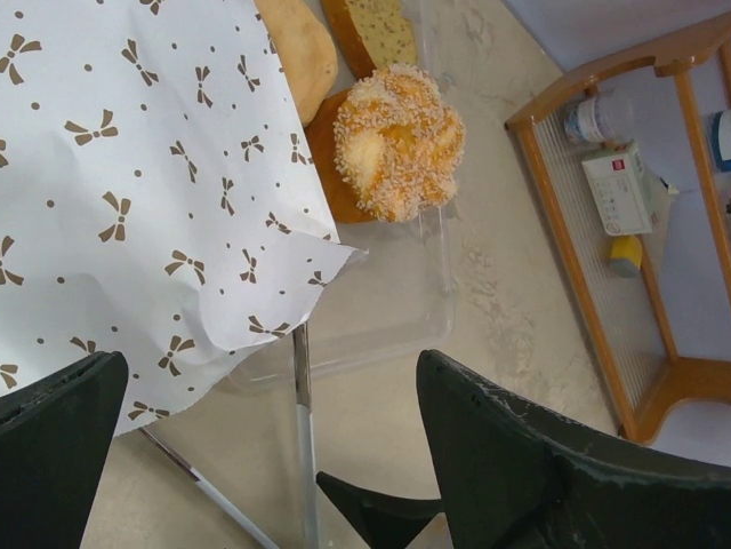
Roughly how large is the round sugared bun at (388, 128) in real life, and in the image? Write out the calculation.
Real size ≈ 10.9 cm
Edge pixels: (360, 81), (435, 206)
Size in pixels = sqrt((435 - 360)^2 + (206 - 81)^2) = 146 px
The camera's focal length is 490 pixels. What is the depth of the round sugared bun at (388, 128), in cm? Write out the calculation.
Distance from the camera = focal length * real size / size in pixels = 490 * 10.9 / 146 = 36.6 cm
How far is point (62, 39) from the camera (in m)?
0.171
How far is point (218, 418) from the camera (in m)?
0.365
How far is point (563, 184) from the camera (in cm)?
60.6
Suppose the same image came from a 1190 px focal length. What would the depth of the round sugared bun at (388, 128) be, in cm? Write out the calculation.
Distance from the camera = focal length * real size / size in pixels = 1190 * 10.9 / 146 = 88.8 cm
